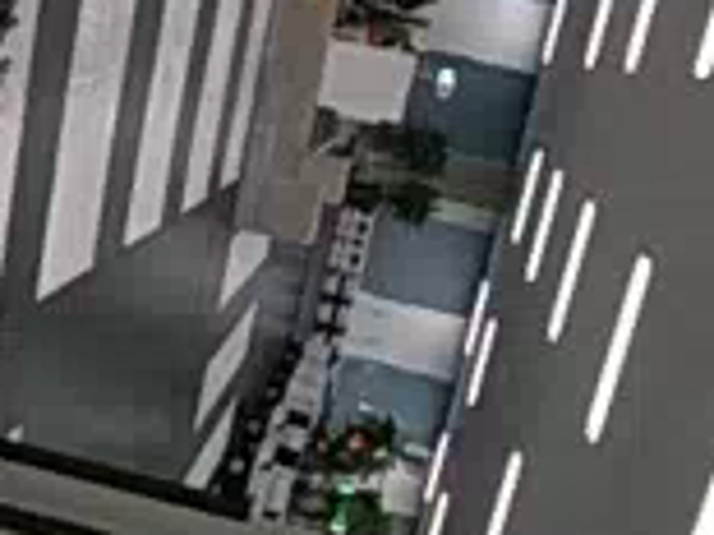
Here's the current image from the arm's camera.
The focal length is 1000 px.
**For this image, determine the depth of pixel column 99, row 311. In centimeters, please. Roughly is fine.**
roughly 404 centimeters

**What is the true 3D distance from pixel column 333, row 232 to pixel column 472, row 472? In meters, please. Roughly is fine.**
roughly 5.19 meters

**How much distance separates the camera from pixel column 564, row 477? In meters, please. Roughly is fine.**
roughly 7.25 meters

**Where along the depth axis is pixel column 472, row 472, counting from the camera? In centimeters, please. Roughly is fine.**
roughly 1125 centimeters

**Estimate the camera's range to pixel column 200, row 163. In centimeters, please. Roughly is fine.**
roughly 530 centimeters

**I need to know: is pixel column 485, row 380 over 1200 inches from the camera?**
nope

